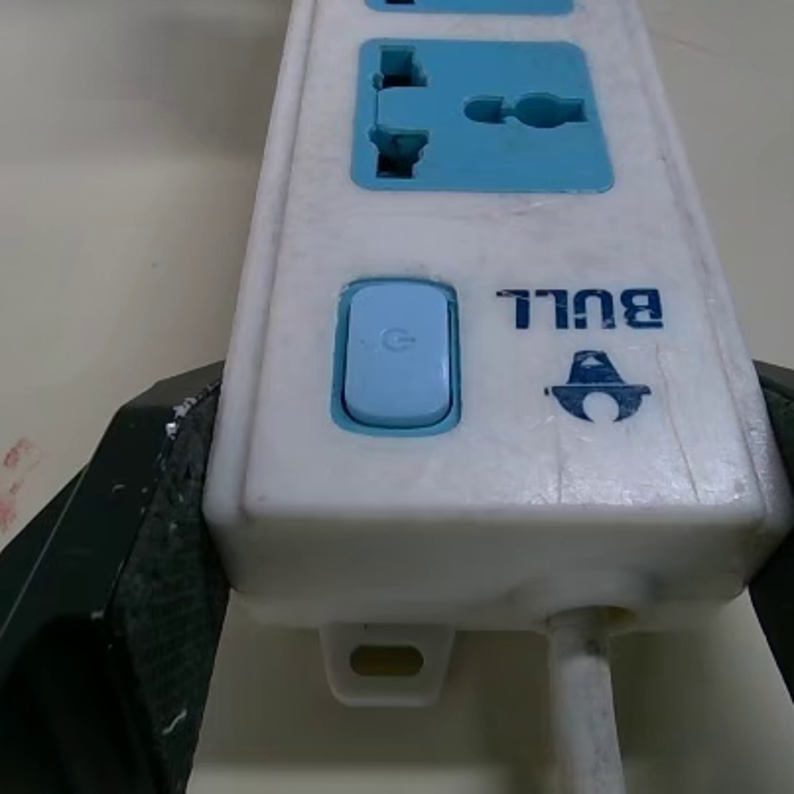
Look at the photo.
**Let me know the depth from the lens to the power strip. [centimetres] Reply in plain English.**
Estimated at 7.6 centimetres.

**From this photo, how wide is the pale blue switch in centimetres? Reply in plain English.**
My estimate is 1.1 centimetres.

